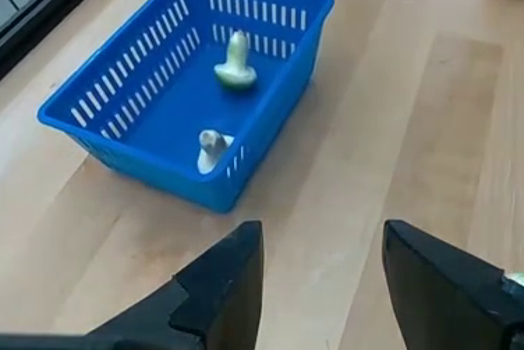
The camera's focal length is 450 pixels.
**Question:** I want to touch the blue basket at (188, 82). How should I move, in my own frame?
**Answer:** Left 77 mm / up 4 mm / forward 225 mm.

